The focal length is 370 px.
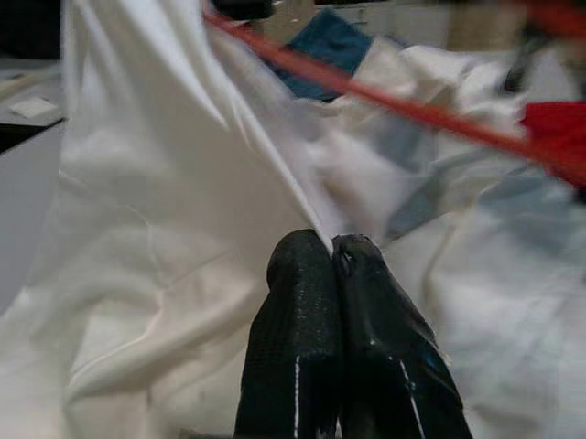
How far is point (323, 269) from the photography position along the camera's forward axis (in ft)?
0.239

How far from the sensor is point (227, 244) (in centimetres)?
12.6

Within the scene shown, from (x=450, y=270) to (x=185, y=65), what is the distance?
15.4 cm

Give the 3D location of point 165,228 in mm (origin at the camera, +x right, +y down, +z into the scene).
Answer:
(-49, 3, 141)

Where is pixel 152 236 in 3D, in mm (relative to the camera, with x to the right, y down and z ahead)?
(-56, 7, 147)

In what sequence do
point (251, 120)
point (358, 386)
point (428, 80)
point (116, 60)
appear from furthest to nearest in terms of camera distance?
point (428, 80) → point (116, 60) → point (251, 120) → point (358, 386)

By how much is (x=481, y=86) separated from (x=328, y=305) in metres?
0.303

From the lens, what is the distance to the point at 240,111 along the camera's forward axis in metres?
0.101

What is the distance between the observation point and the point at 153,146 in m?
0.133

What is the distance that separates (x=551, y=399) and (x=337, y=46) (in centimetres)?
46.6

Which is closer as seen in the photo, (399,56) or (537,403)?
(537,403)

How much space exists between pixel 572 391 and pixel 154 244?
0.192m

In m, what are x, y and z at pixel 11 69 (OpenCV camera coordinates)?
(-0.670, -0.359, 0.870)

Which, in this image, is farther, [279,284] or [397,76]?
[397,76]

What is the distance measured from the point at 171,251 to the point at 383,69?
0.709 ft

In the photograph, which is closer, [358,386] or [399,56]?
[358,386]

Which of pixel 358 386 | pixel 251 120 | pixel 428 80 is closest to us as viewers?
pixel 358 386

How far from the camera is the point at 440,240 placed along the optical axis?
0.198 metres

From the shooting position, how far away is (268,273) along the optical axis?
3.15 inches

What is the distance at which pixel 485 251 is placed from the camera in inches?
7.62

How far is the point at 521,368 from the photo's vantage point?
0.526ft

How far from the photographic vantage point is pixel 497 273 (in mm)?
187
